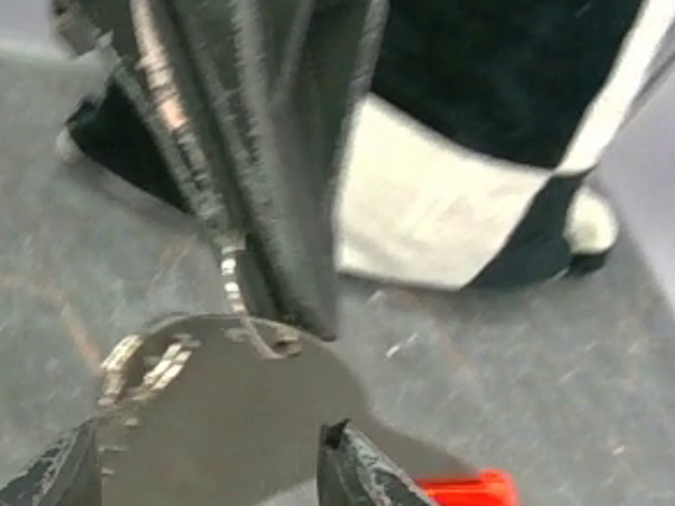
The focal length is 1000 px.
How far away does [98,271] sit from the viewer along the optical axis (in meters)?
0.604

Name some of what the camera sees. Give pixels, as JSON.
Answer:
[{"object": "ring", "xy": [146, 373]}]

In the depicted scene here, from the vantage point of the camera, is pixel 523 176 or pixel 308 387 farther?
pixel 523 176

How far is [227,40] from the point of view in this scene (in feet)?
0.523

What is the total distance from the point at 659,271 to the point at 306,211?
829 mm

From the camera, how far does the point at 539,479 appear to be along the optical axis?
2.206 feet

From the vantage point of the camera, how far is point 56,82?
0.710 metres

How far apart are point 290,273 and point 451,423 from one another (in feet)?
1.705

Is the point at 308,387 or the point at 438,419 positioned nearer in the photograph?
the point at 308,387

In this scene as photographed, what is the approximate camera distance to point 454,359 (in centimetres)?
71.4

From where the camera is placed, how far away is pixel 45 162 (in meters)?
0.647

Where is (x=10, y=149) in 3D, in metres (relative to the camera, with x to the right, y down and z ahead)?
(-0.214, -0.068, 0.640)

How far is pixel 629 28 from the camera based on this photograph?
627mm

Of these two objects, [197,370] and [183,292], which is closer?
[197,370]

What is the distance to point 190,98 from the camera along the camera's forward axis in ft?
0.535

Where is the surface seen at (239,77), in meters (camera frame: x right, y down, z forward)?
(-0.016, -0.028, 0.161)

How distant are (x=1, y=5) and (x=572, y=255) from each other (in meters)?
0.484

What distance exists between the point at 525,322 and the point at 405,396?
0.162m
